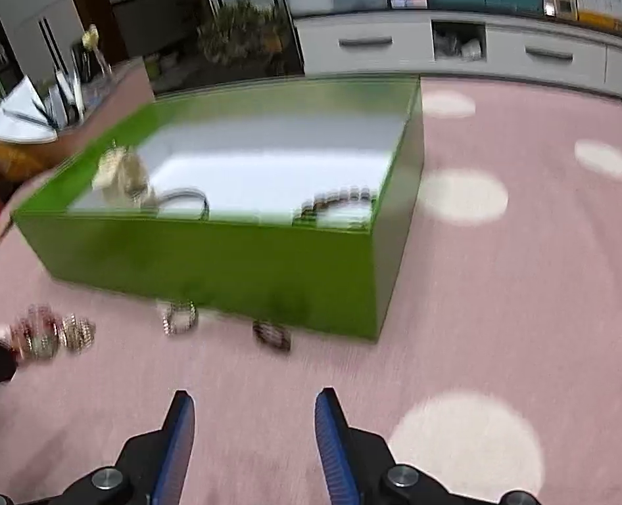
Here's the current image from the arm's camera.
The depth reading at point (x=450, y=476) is 143 millimetres.
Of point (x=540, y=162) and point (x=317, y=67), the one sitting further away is point (x=317, y=67).
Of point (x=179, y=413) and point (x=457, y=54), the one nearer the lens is point (x=179, y=413).
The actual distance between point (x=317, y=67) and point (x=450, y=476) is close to 1868 millimetres.
